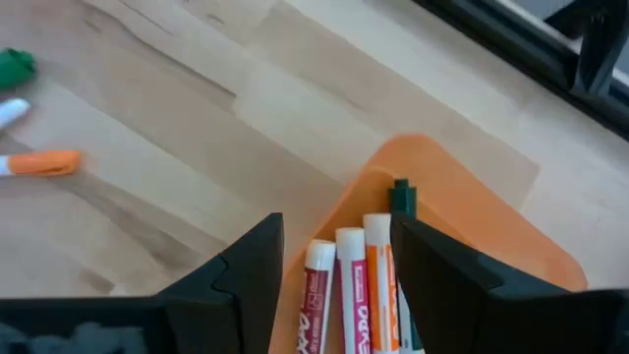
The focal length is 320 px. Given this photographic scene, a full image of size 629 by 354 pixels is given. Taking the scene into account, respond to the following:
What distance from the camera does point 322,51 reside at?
0.732 feet

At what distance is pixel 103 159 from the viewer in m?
0.21

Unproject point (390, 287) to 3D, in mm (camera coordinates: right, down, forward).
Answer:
(48, 68, 197)

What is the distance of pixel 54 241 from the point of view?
202 millimetres

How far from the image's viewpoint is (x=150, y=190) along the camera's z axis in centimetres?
20.8

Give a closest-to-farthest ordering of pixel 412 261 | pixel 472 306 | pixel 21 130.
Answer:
pixel 472 306, pixel 412 261, pixel 21 130

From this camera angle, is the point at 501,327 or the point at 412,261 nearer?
the point at 501,327

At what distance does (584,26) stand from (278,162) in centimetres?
23.7

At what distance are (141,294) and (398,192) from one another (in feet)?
0.58

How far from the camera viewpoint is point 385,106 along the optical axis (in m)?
0.22

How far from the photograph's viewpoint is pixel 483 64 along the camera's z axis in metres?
0.23

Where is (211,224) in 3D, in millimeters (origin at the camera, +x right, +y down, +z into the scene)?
(-65, 31, 210)

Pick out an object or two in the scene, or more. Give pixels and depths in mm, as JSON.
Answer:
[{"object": "desk", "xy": [197, 138], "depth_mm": 213}, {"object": "orange bin", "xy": [472, 221], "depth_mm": 222}]

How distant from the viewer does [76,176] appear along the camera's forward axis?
20.6 cm

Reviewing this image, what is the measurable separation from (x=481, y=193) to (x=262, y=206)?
152 mm

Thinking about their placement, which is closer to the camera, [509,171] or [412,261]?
[412,261]

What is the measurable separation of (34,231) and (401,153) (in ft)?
0.80

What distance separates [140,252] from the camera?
205 millimetres
